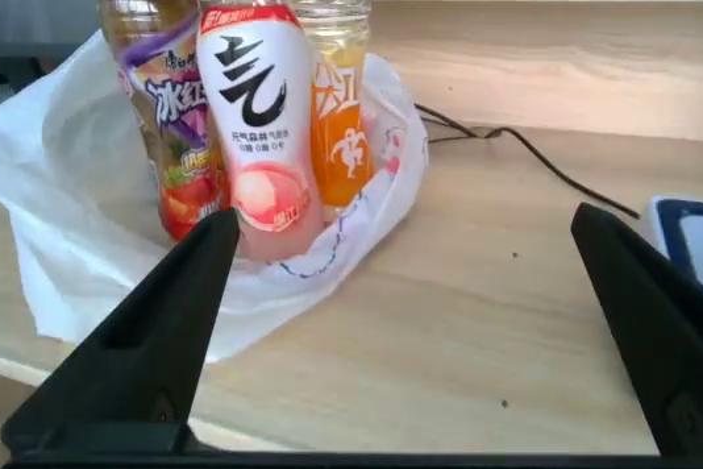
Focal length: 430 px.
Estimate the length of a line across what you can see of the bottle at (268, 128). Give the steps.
Actual size ≈ 5.7 cm
Edge pixels: (218, 132), (309, 126)
Size in the image = √((309 - 218)² + (132 - 126)²) = 91 px
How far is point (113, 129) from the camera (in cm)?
34.5
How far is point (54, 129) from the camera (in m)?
0.290
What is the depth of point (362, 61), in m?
0.337
